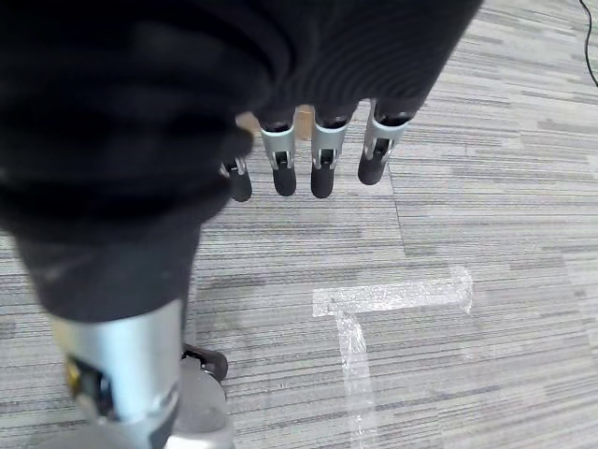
- the spot at x=248, y=221 distance from viewpoint: 59.1 centimetres
- the spot at x=138, y=354 distance from viewpoint: 12.6 centimetres
- the spot at x=371, y=51 distance from viewpoint: 6.5 centimetres
- the spot at x=263, y=430 distance from viewpoint: 49.0 centimetres
- the spot at x=260, y=373 distance from viewpoint: 51.5 centimetres
